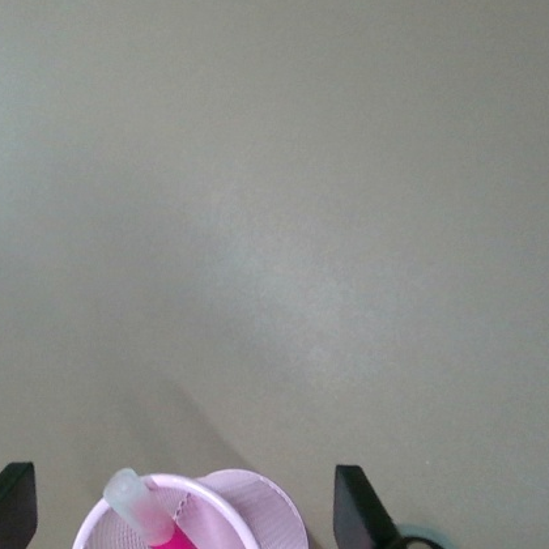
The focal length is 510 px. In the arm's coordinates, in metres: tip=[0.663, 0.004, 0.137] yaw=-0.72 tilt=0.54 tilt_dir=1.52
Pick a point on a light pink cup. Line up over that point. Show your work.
Light pink cup: at (237, 516)
Going straight down, the gripper lands at: (282, 484)
Gap right in the image ≈ 0.003 m
Gap up in the image ≈ -0.009 m
Image right, in the arm's axes = (cos(yaw), sin(yaw)) = (cos(-0.72), sin(-0.72)) = (0.752, -0.659)
Image up, in the arm's axes = (-sin(yaw), cos(yaw)) = (0.659, 0.752)
Move = gap right * image right + gap up * image up = 0.003 * (0.752, -0.659) + (-0.009) * (0.659, 0.752) = (-0.004, -0.009) m
New position = tip + move = (0.663, 0.004) + (-0.004, -0.009) = (0.659, -0.005) m
Length of the move = sqrt((-0.004)^2 + (-0.009)^2) = 0.010 m
Lined up before moving (within 0.02 m)? 0.010 < 0.02, so yes
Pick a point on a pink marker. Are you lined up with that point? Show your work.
Pink marker: at (127, 493)
Going straight down, the gripper lands at: (282, 484)
Gap right in the image ≈ -0.035 m
Gap up in the image ≈ -0.001 m
Image right, in the arm's axes = (cos(yaw), sin(yaw)) = (cos(-0.72), sin(-0.72)) = (0.752, -0.659)
Image up, in the arm's axes = (-sin(yaw), cos(yaw)) = (0.659, 0.752)
Move = gap right * image right + gap up * image up = -0.035 * (0.752, -0.659) + (-0.001) * (0.659, 0.752) = (-0.027, 0.022) m
New position = tip + move = (0.663, 0.004) + (-0.027, 0.022) = (0.636, 0.026) m
Length of the move = sqrt((-0.027)^2 + 0.022^2) = 0.035 m
Lined up (within 0.02 m)? 0.035 >= 0.02, so no
